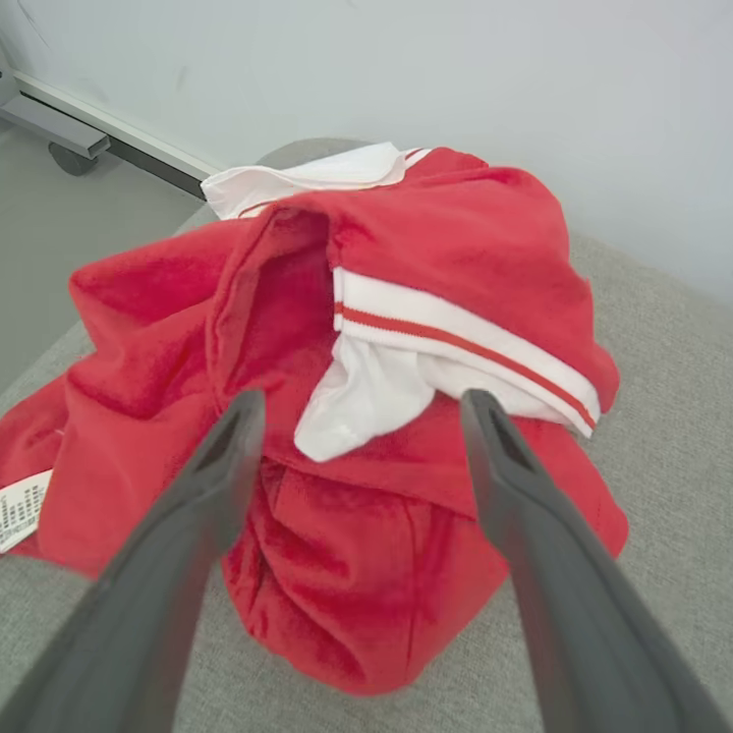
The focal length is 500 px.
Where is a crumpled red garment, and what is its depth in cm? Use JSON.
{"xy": [441, 245], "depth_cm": 15.3}
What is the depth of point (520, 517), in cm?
7.6
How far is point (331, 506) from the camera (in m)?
0.168
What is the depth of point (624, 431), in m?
0.241
